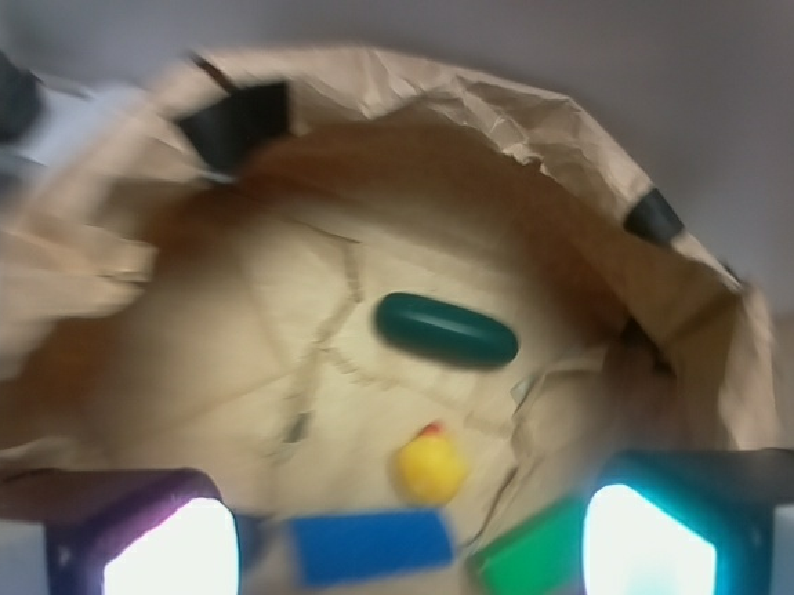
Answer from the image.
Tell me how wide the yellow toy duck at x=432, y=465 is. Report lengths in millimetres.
About 35 mm
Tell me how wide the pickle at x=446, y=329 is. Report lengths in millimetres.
About 28 mm
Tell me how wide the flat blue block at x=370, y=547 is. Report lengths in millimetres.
About 29 mm
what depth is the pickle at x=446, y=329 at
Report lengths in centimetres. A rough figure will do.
About 22 cm
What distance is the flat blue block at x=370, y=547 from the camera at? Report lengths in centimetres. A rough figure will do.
About 20 cm
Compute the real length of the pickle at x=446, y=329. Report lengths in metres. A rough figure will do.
About 0.07 m
